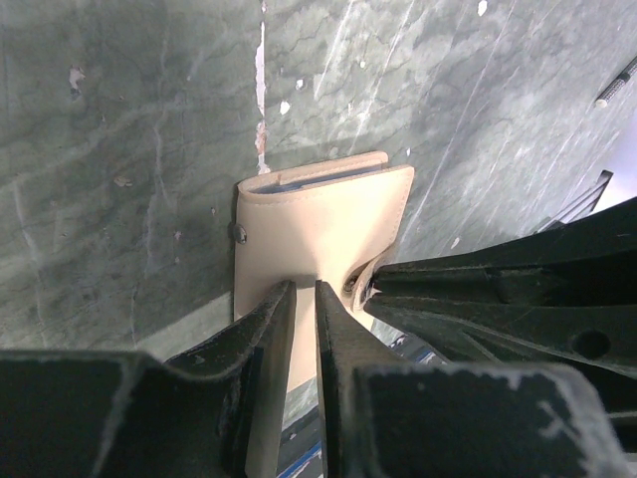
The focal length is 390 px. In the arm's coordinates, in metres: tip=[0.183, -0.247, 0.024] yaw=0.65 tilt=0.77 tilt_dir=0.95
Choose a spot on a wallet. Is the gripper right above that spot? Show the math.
Wallet: at (321, 221)
Spot straight below the gripper: (317, 287)
Error right in the picture ≈ 0.006 m
Error up in the picture ≈ 0.027 m
Picture right, in the arm's axes = (cos(yaw), sin(yaw)) = (cos(0.65), sin(0.65)) = (0.796, 0.605)
Picture up, in the arm's axes = (-sin(yaw), cos(yaw)) = (-0.605, 0.796)
Move = error right × picture right + error up × picture up = 0.006 × (0.796, 0.605) + 0.027 × (-0.605, 0.796) = (-0.012, 0.025) m
Goal = tip + move = (0.183, -0.247) + (-0.012, 0.025) = (0.171, -0.222) m
Length of the move = √((-0.012)² + 0.025²) = 0.028 m
Lined up (within 0.02 m)? 0.028 ≥ 0.02, so no
